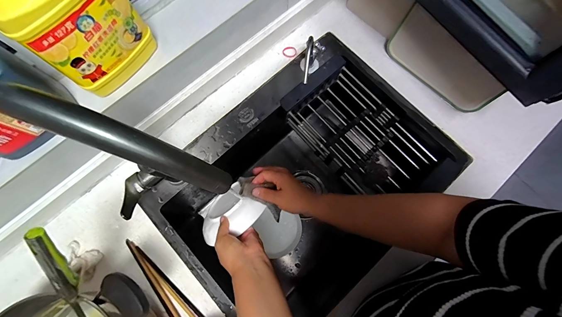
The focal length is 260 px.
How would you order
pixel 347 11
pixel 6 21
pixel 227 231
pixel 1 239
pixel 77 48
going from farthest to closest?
pixel 347 11 > pixel 1 239 > pixel 227 231 > pixel 77 48 > pixel 6 21

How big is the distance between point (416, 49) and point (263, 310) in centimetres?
58.1

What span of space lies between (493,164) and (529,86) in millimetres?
234

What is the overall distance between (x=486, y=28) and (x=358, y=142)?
32.6 cm

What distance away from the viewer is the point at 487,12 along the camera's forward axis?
0.39 m

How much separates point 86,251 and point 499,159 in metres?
0.85

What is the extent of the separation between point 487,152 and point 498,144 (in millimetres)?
25

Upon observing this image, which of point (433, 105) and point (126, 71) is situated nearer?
point (126, 71)

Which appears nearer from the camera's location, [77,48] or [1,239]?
[77,48]

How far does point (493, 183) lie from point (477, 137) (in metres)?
0.10

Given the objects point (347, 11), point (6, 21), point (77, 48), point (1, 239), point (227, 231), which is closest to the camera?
point (6, 21)

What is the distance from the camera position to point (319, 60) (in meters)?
0.62

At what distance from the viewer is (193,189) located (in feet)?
2.02

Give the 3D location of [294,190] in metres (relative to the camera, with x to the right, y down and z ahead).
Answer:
(0.022, 0.054, 0.444)

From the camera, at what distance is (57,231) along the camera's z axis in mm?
520

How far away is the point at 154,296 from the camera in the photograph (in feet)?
1.60

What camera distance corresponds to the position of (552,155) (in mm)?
1230

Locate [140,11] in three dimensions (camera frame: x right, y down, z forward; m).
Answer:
(-0.253, -0.264, 0.478)

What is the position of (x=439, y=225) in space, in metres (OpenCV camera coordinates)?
(0.199, 0.084, 0.333)

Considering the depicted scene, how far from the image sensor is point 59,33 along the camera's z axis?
0.33m

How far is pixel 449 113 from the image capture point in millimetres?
582

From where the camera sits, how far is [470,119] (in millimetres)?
576
